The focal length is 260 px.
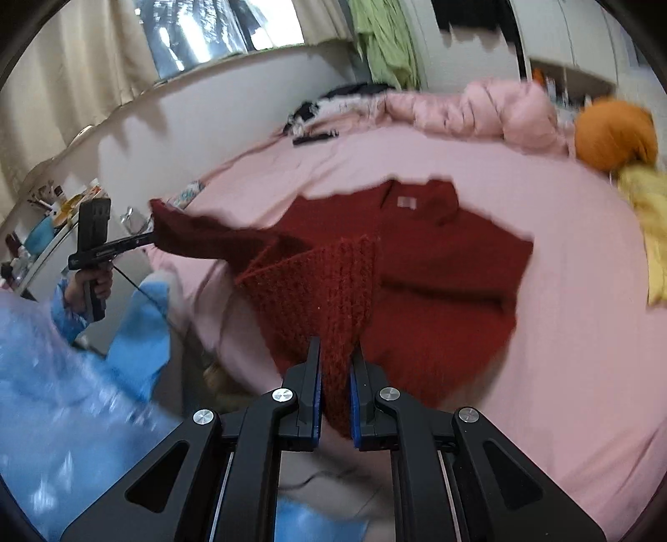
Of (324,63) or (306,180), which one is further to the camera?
(324,63)

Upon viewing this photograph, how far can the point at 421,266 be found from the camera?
346mm

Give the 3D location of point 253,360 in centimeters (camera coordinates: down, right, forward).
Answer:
(11.0, -10.7, 32.5)

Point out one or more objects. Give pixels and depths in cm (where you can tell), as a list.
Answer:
- red sweater [438,267]: 33.5 cm
- wall [271,82]: 112.8 cm
- pink bed [562,333]
- curtained window [217,29]
- wide bed [542,259]: 29.1 cm

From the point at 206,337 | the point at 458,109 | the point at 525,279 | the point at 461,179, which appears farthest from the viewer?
the point at 458,109

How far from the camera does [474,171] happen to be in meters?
0.531

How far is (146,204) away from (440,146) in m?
1.201

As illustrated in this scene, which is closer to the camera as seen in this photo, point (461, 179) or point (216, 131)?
point (461, 179)

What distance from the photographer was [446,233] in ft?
1.250

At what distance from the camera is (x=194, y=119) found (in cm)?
91.6

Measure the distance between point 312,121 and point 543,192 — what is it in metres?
1.104

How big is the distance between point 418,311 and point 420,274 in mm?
60

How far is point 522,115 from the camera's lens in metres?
0.509

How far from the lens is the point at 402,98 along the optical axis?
0.928 meters

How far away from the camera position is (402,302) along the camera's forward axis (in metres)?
0.314

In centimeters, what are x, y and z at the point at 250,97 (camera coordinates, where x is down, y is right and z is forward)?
(-98.1, -44.3, 108.2)

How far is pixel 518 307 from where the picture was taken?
257 millimetres

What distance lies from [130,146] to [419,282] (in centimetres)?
120.6
